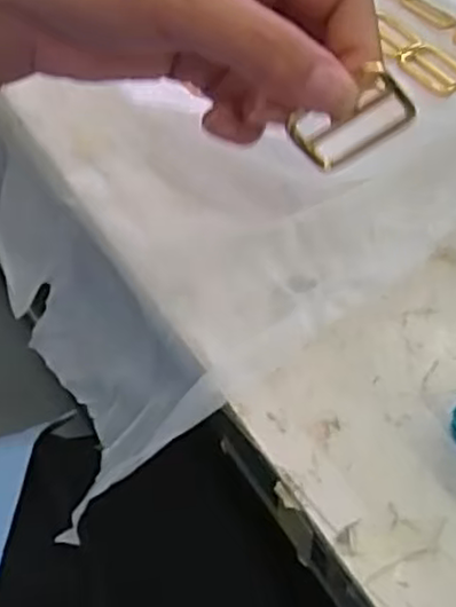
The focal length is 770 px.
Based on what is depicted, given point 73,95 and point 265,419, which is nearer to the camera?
point 265,419

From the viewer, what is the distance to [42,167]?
44.8 centimetres

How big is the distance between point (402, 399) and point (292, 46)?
0.179 m

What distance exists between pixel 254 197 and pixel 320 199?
0.116 feet

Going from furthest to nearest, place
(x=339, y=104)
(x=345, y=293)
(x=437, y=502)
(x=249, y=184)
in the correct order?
(x=249, y=184), (x=345, y=293), (x=437, y=502), (x=339, y=104)

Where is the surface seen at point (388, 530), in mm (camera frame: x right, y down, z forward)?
(66, 92, 326)

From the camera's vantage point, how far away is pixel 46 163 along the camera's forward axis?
0.449 meters

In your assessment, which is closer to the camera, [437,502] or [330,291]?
[437,502]

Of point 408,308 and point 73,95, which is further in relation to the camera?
point 73,95

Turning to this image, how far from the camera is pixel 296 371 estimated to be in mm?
358

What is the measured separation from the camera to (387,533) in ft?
1.068

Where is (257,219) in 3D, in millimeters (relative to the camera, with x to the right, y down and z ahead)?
(15, -45, 405)

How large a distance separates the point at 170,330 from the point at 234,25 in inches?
6.71

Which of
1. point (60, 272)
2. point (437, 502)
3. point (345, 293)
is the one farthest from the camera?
point (60, 272)

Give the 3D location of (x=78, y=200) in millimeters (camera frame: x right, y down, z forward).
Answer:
(-82, -56, 419)

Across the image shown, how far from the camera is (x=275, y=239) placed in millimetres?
395

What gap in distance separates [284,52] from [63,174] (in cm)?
22.0

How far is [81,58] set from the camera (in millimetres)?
283

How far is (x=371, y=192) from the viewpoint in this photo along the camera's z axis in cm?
41.0

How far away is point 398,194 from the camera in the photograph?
0.409 meters

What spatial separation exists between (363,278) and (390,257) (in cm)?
1.8

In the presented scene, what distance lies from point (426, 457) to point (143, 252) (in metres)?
0.168

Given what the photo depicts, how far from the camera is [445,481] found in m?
0.340
